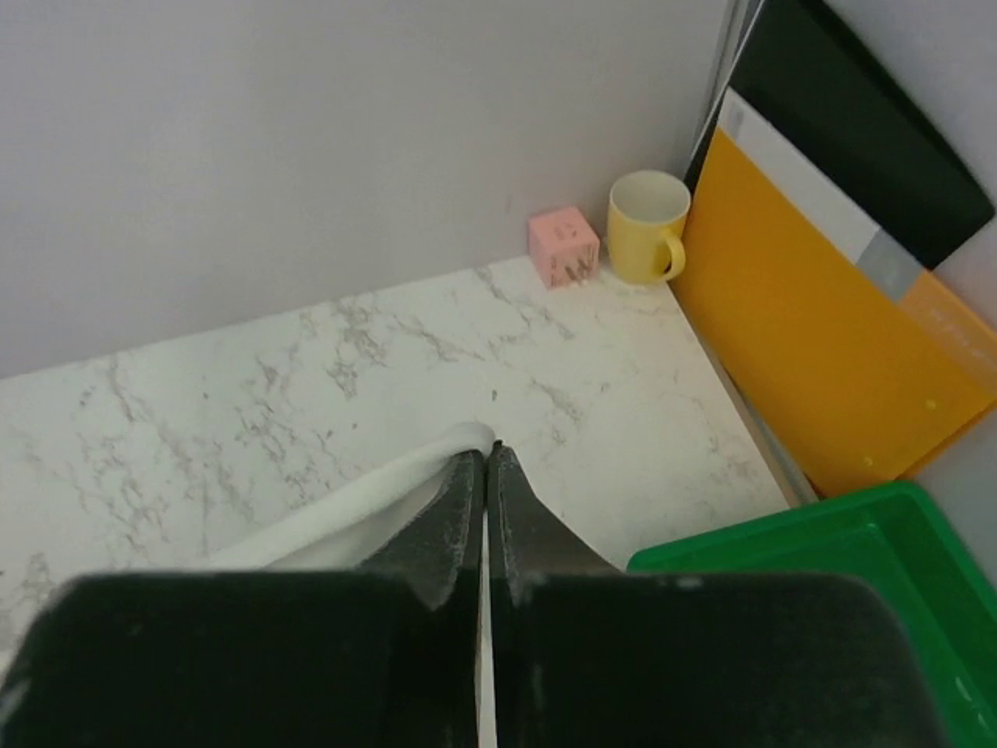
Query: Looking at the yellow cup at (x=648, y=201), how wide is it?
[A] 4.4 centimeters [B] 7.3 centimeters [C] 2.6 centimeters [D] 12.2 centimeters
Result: [B]
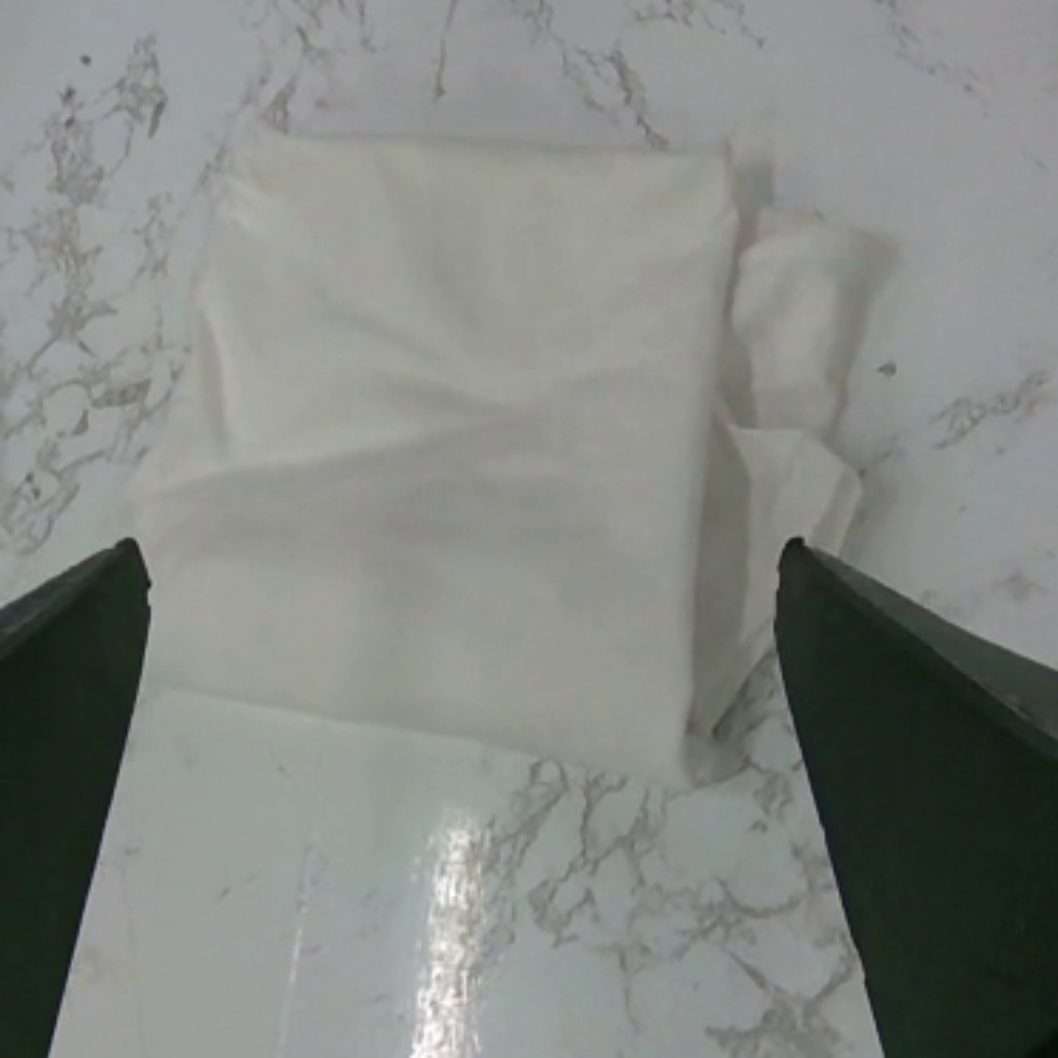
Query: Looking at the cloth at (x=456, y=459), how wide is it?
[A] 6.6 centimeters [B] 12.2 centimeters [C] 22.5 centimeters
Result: [C]
